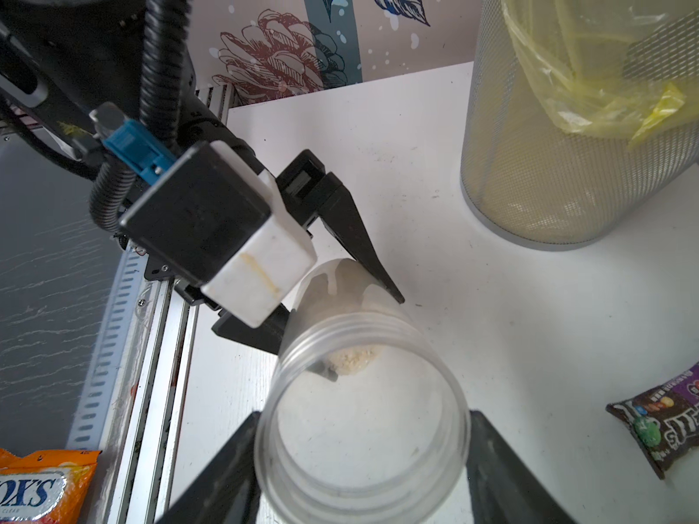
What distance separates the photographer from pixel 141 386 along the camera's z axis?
14.61 inches

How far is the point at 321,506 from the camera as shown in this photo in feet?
0.30

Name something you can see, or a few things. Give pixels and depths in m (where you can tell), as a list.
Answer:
- yellow bag [593, 107]: 0.188 m
- purple candy packet [688, 413]: 0.247 m
- moldy rice [354, 359]

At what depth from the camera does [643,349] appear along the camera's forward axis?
0.969ft

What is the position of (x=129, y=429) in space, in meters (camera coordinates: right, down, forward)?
(-0.247, 0.177, 0.349)

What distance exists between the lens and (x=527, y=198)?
31.1 centimetres

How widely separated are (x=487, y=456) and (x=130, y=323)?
468mm

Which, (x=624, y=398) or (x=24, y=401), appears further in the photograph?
(x=24, y=401)

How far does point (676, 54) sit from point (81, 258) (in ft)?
2.24

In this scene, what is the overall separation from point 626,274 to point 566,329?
106 millimetres

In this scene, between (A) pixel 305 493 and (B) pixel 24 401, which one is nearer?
(A) pixel 305 493

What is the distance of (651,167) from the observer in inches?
9.29

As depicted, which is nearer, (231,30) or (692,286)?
(692,286)

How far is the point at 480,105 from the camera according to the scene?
290mm

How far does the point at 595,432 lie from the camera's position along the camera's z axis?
0.27 metres

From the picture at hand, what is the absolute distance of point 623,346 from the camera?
0.30 meters

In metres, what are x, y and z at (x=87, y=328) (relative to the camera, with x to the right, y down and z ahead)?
(-0.352, 0.083, 0.417)

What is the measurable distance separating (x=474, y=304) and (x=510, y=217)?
10.8cm
